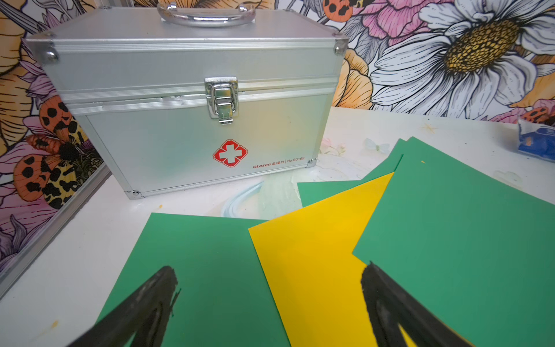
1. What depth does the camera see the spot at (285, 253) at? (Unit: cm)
19.8 centimeters
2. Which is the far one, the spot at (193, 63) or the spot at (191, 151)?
The spot at (191, 151)
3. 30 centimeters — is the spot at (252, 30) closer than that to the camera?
Yes
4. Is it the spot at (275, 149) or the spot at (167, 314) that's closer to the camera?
The spot at (167, 314)
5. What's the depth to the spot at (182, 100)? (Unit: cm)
17.2 centimeters
